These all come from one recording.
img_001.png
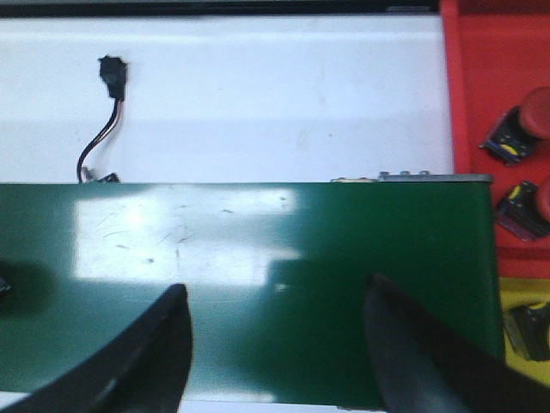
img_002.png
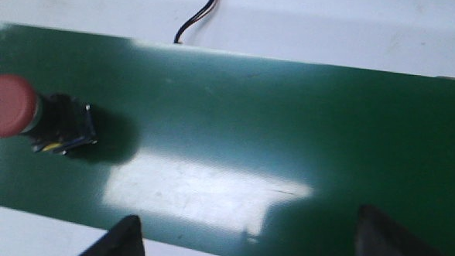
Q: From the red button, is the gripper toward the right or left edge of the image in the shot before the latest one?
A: Left.
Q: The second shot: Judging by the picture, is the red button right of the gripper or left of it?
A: Left.
